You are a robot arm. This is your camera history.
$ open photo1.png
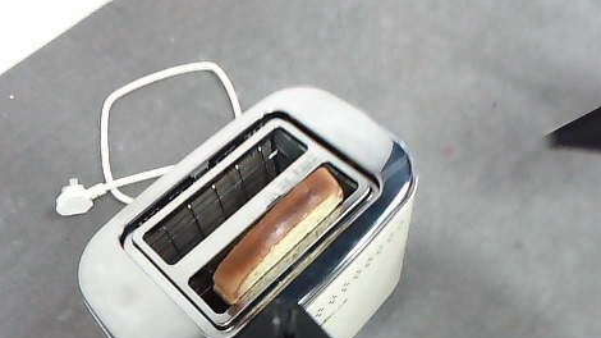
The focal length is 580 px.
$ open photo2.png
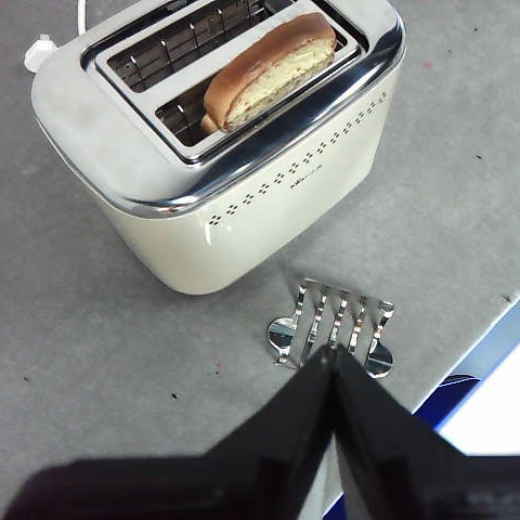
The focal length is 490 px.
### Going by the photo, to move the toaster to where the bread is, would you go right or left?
right

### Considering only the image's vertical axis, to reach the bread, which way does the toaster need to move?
up

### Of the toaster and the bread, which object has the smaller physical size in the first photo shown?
the bread

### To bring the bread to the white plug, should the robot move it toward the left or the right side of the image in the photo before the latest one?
left

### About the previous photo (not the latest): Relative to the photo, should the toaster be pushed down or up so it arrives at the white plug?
up

